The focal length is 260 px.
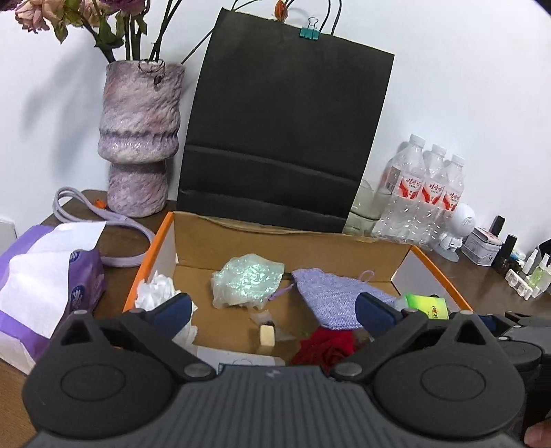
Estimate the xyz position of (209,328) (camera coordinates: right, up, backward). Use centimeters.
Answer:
(-6.2, -9.3, -23.0)

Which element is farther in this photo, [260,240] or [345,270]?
[345,270]

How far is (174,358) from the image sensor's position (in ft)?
0.21

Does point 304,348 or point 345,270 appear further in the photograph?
point 345,270

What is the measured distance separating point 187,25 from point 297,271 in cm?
44.0

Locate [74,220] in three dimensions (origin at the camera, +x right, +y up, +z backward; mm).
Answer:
(-302, 18, -303)

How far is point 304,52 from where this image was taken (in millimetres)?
283

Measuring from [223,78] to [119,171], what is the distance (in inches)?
8.09

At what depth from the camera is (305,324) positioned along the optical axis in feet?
0.86

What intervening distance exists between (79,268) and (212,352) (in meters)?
0.13

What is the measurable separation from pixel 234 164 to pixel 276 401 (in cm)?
32.4

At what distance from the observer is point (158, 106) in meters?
0.30

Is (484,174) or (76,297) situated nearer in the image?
(76,297)

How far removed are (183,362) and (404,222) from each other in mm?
516

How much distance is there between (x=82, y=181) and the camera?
43.5cm

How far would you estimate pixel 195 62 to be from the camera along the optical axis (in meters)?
0.35

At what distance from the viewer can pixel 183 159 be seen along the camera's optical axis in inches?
12.79

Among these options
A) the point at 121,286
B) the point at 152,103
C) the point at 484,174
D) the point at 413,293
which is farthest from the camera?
the point at 484,174

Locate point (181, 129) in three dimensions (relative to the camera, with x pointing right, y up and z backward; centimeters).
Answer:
(-16.0, 17.6, -39.8)

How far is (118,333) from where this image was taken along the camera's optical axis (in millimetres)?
76

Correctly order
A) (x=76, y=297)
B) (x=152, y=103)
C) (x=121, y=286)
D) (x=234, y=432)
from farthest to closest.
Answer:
(x=152, y=103)
(x=121, y=286)
(x=76, y=297)
(x=234, y=432)

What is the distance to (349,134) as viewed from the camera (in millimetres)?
328

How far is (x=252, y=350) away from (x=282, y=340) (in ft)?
0.11
